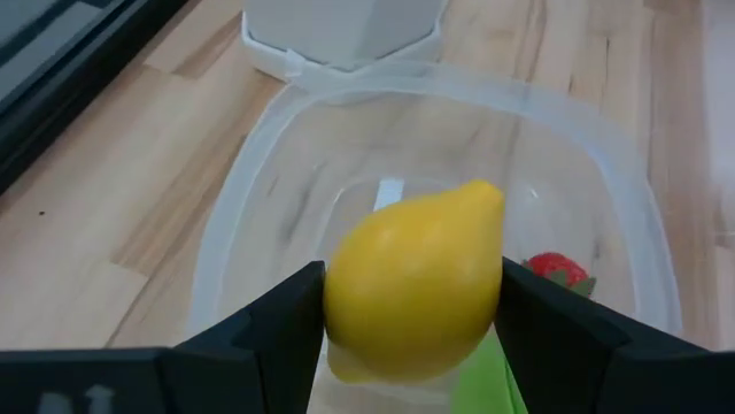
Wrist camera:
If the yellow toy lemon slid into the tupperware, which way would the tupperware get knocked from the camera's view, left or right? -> right
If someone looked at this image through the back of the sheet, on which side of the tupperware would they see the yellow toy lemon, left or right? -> right
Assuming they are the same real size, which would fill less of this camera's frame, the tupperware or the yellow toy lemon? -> the tupperware
